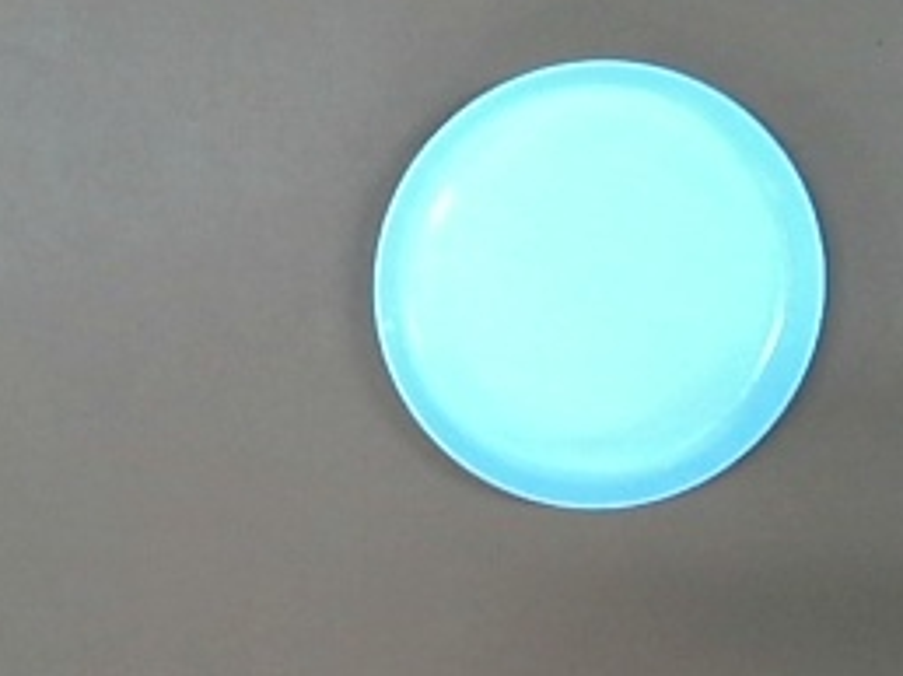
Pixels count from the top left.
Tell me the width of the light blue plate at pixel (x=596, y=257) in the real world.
7.3 inches.
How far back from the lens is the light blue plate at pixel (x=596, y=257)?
22.6 inches.
